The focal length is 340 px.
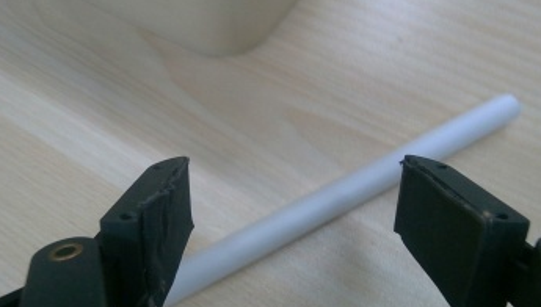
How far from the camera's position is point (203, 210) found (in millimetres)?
132

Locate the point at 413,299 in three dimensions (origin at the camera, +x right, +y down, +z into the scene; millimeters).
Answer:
(51, 52, 122)

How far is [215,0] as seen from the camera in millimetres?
132

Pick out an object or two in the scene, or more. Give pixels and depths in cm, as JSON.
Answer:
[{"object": "thin white plastic straw", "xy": [339, 196], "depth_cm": 13.5}]

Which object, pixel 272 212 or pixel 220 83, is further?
pixel 220 83

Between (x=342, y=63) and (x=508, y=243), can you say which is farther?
(x=342, y=63)

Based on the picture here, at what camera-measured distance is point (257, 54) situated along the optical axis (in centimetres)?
16.4

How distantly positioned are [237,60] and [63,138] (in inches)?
3.32

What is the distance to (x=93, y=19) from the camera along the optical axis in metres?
0.170

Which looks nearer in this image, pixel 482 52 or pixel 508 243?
pixel 508 243

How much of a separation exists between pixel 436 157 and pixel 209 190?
0.095 m

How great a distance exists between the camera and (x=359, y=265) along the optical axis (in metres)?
0.126

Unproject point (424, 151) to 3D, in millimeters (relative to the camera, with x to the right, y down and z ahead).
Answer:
(63, -1, 142)

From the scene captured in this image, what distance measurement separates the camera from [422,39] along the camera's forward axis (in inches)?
6.73

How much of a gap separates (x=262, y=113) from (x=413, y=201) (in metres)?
0.080

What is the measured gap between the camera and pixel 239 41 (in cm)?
15.6

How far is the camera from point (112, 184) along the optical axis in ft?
0.444

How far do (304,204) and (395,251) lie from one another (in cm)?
3.8
